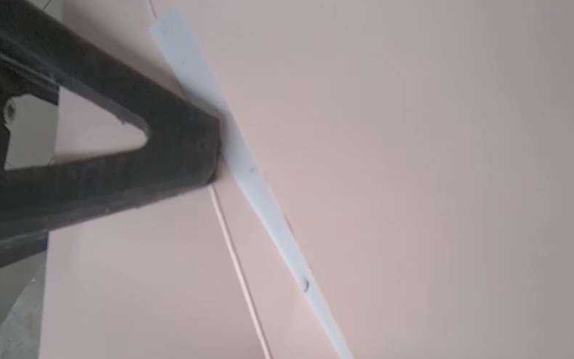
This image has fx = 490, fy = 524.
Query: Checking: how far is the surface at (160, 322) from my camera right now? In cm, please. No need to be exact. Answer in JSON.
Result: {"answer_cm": 12}
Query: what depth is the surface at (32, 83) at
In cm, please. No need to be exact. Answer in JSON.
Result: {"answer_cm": 13}
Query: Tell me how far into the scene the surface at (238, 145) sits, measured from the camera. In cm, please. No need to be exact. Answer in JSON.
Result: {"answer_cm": 12}
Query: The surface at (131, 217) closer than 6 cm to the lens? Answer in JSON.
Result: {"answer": false}
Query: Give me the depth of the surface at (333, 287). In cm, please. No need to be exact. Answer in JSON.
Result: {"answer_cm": 11}
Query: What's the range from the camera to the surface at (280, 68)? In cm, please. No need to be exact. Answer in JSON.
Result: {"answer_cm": 12}
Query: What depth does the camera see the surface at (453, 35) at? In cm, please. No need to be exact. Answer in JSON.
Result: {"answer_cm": 10}
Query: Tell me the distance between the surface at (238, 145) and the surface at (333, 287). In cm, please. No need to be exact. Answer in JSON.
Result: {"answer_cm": 4}
